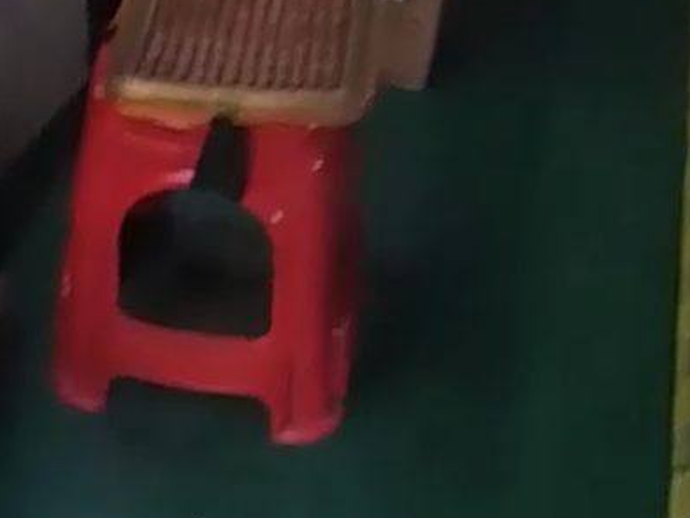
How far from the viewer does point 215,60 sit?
1.51 metres

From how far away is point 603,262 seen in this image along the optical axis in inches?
84.22

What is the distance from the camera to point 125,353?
5.429 ft

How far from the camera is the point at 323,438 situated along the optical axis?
170.1cm

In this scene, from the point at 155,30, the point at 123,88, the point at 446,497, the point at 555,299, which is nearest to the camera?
the point at 123,88

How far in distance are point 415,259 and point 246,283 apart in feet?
1.22

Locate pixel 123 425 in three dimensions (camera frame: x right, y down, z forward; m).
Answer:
(-0.305, 0.229, 1.749)

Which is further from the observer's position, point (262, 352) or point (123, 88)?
point (262, 352)

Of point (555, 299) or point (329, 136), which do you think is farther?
point (555, 299)

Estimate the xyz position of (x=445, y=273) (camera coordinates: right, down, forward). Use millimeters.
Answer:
(164, 22, 2162)

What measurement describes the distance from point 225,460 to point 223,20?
59.6 centimetres

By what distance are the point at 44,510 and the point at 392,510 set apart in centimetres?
45.7

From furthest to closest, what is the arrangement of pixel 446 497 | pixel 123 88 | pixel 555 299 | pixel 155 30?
pixel 555 299 → pixel 446 497 → pixel 155 30 → pixel 123 88

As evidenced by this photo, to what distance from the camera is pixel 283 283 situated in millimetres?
1598

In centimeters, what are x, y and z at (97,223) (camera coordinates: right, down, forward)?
(-29.9, -4.2, 152.6)

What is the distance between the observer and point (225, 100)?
136.2 centimetres

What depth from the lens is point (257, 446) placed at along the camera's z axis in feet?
5.68

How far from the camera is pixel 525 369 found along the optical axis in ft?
7.00

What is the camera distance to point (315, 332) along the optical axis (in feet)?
5.30

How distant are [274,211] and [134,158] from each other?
18.9 centimetres

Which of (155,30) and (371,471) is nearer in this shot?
(155,30)

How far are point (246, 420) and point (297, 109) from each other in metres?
0.55

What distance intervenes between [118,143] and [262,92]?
0.19 metres
